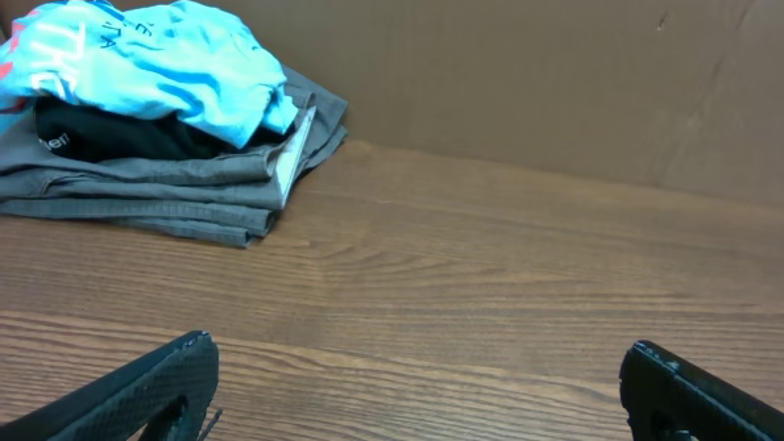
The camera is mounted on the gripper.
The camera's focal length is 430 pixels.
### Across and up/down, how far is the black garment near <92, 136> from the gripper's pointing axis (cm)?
27.0cm left; 2.9cm down

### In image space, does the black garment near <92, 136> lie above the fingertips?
yes

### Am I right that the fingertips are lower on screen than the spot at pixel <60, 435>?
no

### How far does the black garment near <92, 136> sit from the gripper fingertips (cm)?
37.9cm

